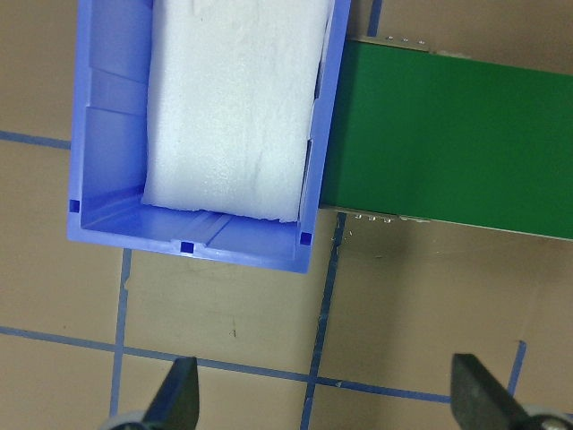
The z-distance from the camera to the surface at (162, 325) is 50.2cm.
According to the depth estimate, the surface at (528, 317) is 48.7cm from the camera.
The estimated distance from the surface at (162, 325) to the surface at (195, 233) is 19.1cm.
